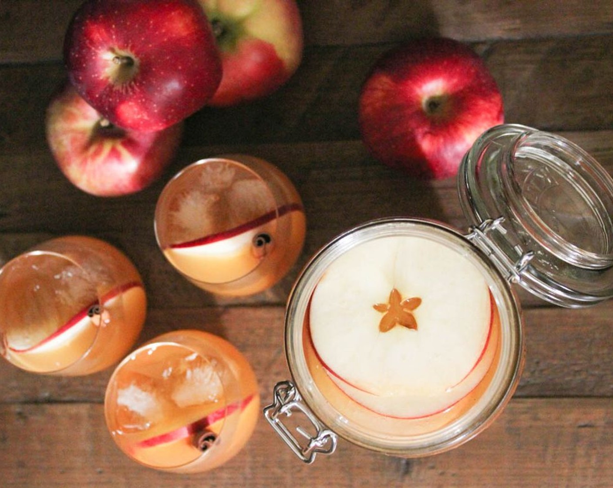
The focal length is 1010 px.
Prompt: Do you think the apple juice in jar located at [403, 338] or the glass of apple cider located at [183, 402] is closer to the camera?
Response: The apple juice in jar

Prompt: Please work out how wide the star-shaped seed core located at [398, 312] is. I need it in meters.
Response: About 0.020 m

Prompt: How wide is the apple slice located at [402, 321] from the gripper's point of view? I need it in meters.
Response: About 0.074 m

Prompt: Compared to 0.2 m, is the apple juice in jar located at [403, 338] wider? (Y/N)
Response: N

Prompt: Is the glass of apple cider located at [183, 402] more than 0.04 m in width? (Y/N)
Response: Y

